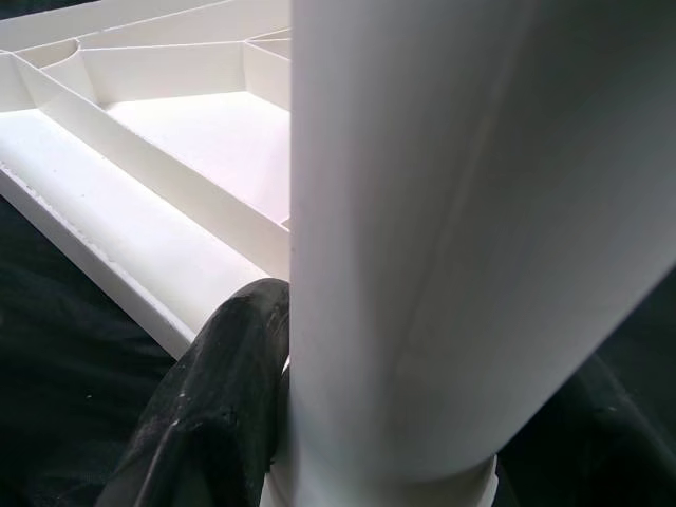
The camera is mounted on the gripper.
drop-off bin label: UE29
Operator: Checking: how far is the spot at 454,233 from my camera right now?
Robot: 5 centimeters
Operator: Need the camera-distance difference: pixel 200,295 minus pixel 295,371.
Robot: 8 centimeters
Operator: I need to know which of pixel 271,463 and pixel 68,131 is farther from the camera.
Robot: pixel 68,131
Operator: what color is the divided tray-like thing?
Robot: it's white, maybe slightly off-white.
Operator: What's the camera depth reading for pixel 292,468?
Robot: 7 centimeters
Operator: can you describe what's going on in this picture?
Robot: a big, smooth pale object fills much of the right side, very close to the camera. behind it on the left is a white tray-like piece split into sections by thin walls, and a scuffed black gripper finger reaches up from the bottom. everything sits against a dark background.
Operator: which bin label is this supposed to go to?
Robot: it should go to the bin labeled UE29.
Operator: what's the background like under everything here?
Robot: a dark, black-looking surface
